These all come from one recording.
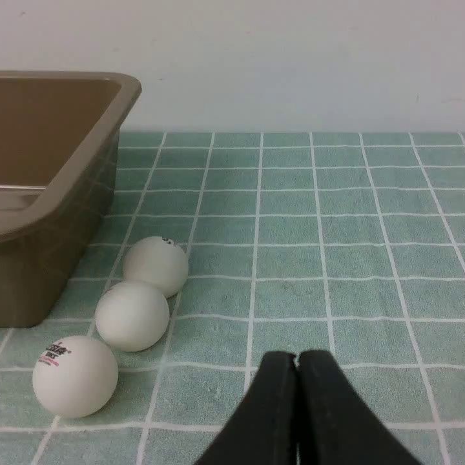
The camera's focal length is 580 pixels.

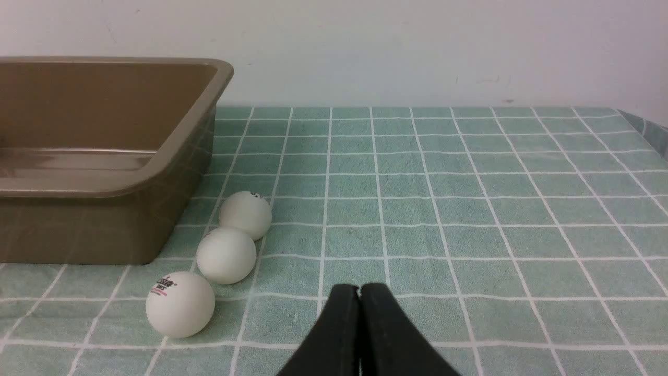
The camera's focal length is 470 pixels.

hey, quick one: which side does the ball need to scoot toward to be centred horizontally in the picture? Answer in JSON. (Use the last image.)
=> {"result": "right"}
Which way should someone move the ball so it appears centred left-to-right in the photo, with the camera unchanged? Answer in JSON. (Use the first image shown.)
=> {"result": "right"}
